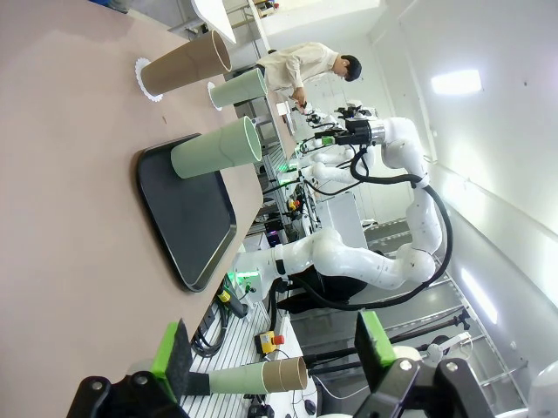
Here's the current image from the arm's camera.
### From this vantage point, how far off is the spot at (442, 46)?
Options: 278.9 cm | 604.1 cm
278.9 cm

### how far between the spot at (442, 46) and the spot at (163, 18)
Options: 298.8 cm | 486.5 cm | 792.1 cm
298.8 cm

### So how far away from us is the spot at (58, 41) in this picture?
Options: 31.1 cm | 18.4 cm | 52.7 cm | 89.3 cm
31.1 cm

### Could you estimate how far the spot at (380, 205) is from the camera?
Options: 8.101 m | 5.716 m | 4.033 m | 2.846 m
5.716 m

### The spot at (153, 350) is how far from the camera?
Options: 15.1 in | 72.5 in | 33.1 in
15.1 in

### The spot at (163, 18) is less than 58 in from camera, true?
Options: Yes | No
No

